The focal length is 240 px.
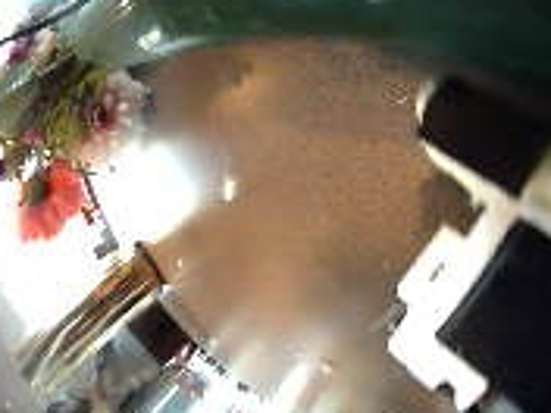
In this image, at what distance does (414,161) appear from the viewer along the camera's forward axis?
0.06 meters

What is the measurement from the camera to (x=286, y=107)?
0.08m

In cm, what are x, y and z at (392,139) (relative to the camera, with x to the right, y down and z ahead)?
(3.1, -2.0, 6.0)

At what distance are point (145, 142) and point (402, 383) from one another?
0.800ft

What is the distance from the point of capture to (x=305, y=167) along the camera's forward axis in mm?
86

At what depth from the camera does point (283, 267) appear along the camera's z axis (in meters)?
0.12

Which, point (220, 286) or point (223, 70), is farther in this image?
point (220, 286)

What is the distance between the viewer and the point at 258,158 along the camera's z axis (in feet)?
0.33

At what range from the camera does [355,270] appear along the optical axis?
90 mm

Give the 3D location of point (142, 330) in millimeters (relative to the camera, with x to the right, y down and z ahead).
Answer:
(-722, 578, 1077)

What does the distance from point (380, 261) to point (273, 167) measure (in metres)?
0.06

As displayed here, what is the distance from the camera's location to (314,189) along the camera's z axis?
0.09 metres

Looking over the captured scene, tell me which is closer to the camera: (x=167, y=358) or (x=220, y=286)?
(x=220, y=286)

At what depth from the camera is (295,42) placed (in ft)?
0.23

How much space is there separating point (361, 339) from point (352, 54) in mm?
126

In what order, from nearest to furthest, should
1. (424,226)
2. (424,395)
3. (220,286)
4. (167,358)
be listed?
(424,226) → (424,395) → (220,286) → (167,358)

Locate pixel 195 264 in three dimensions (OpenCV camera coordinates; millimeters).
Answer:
(-74, 50, 215)

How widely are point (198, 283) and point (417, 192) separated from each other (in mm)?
229

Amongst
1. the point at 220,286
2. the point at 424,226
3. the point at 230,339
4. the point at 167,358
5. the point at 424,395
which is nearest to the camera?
the point at 424,226

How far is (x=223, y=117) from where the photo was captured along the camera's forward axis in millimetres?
106

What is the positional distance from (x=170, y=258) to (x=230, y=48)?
234mm

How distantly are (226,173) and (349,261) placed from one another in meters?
0.07

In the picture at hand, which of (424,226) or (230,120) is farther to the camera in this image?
(230,120)
